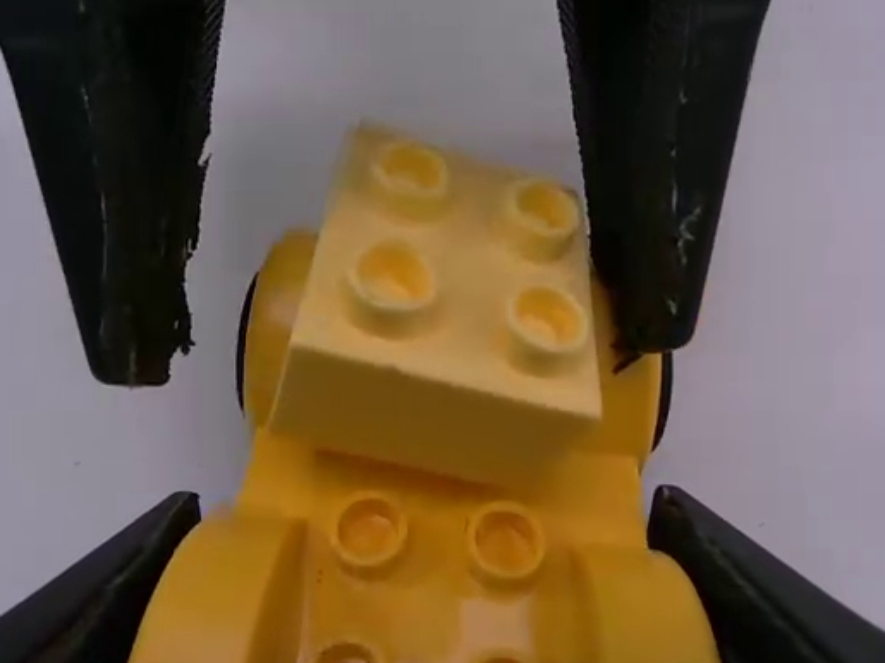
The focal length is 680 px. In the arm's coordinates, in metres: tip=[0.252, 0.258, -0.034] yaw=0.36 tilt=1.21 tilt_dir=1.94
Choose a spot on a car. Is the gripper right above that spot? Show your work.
Car: at (439, 584)
Where the gripper would land: (427, 528)
Offset right in the picture ~ 0.001 m
Offset up in the picture ~ -0.013 m
Picture right, in the arm's axes = (cos(yaw), sin(yaw)) = (cos(0.36), sin(0.36)) = (0.936, 0.352)
Picture up, in the arm's axes = (-sin(yaw), cos(yaw)) = (-0.352, 0.936)
Move = offset right * picture right + offset up * picture up = 0.001 * (0.936, 0.352) + (-0.013) * (-0.352, 0.936) = (0.006, -0.012) m
Target = tip + move = (0.252, 0.258) + (0.006, -0.012) = (0.258, 0.246) m
Distance to move = sqrt(0.006**2 + (-0.012)**2) = 0.013 m
Lined up (within 0.02 m)? 0.013 < 0.02, so yes
